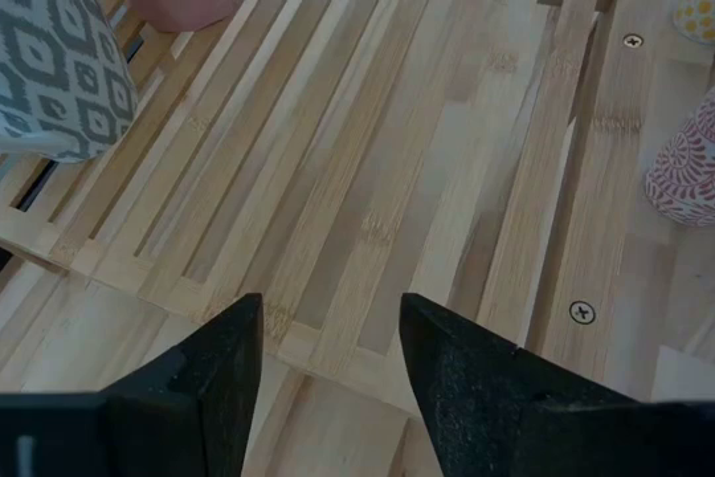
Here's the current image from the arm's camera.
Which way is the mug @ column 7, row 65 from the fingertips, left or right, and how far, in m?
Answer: It comes to 0.122 m left.
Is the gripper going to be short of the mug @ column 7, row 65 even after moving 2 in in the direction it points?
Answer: Yep.
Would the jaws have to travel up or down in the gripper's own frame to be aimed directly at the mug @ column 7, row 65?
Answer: Move the gripper up.
